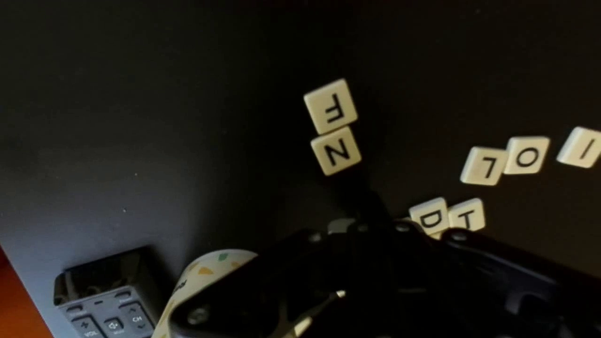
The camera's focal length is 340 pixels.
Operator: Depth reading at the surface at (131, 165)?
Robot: approx. 15.7 cm
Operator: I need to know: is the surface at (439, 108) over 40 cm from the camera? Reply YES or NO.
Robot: NO
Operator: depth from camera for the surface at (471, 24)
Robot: approx. 14.3 cm
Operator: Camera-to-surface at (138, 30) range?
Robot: approx. 13.2 cm
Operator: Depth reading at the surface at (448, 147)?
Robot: approx. 16.9 cm
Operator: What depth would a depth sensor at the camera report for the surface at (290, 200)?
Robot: approx. 17.3 cm
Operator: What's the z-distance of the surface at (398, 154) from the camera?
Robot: approx. 16.8 cm
